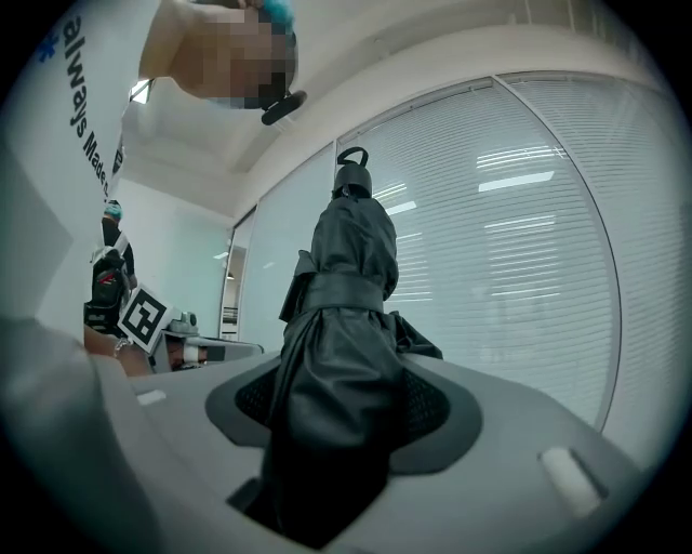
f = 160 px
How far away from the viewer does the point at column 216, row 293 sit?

257.7 centimeters

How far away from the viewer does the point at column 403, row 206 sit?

79.7 centimeters

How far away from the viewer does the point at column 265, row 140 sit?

237.3 centimeters

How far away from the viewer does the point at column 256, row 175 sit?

249.8 centimeters

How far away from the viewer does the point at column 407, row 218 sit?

77.6 centimeters

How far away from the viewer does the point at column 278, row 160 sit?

202.3 centimeters

